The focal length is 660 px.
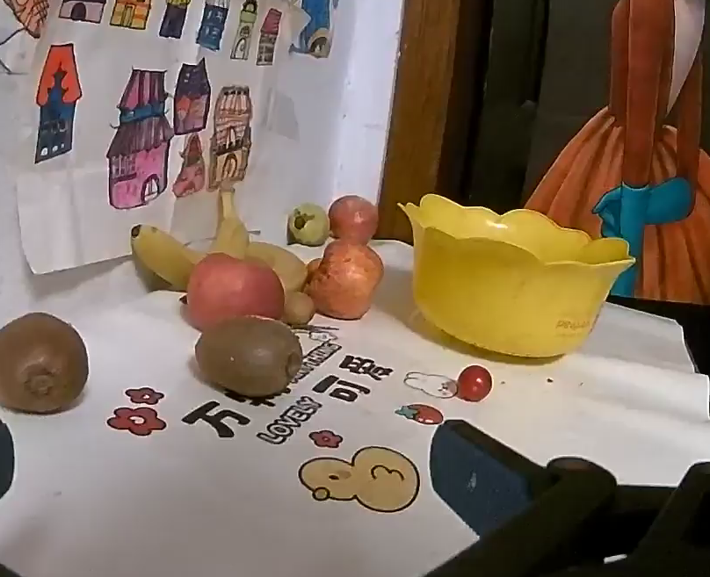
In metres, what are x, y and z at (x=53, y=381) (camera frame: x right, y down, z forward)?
(-0.149, 0.048, 0.298)

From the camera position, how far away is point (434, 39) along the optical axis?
0.836 metres

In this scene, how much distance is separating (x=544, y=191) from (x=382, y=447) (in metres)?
0.861

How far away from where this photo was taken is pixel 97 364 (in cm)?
38.5

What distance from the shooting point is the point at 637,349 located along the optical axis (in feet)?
2.065

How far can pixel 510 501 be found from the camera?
0.365 ft

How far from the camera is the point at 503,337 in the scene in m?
0.506

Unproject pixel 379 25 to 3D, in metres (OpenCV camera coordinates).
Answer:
(0.044, -0.361, 0.853)

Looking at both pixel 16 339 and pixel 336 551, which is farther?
pixel 16 339

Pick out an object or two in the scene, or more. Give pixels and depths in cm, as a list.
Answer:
- cherry tomato [474,383]: 44.3 cm
- small green fruit [307,223]: 78.2 cm
- white-covered table [604,422]: 44.8 cm
- yellow scalloped bowl [516,286]: 48.1 cm
- girl poster [665,10]: 106.9 cm

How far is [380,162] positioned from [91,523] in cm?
72.4

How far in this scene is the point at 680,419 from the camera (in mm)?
471

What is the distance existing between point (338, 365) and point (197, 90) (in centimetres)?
26.6

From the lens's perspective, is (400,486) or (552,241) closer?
(400,486)

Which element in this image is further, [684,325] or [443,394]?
[684,325]

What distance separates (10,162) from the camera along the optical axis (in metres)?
0.359

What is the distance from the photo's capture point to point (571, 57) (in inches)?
41.62

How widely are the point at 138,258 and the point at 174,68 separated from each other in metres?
0.160
